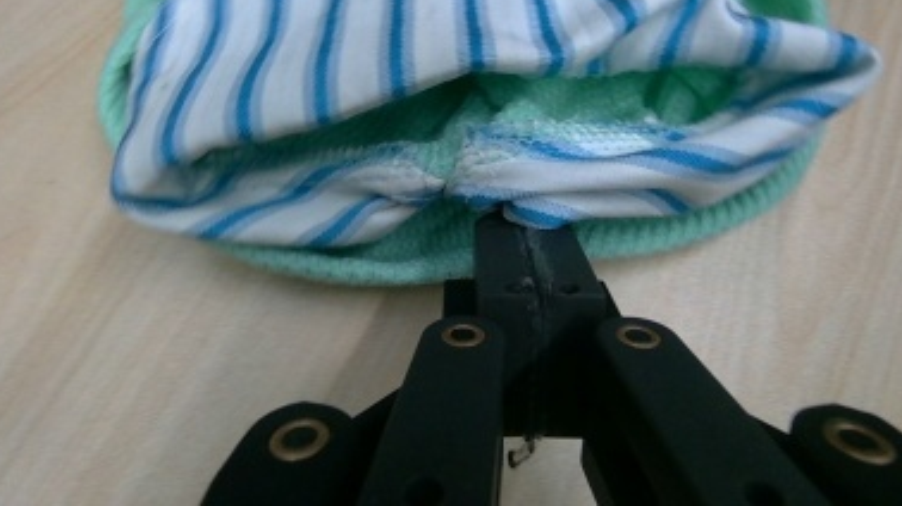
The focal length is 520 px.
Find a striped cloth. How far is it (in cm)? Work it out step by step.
Position in the image: (316, 25)
Opposite edges: (130, 90), (860, 90)
Span in pixels = 860 - 130 = 730 px
Actual span ≈ 14.0 cm
Depth = focal length · actual span / span in pixels = 520 · 14.0 / 730 = 10.0 cm
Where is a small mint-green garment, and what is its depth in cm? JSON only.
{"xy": [421, 254], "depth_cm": 10.0}
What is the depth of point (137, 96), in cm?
9.9
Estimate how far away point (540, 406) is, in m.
0.08
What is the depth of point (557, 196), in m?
0.10
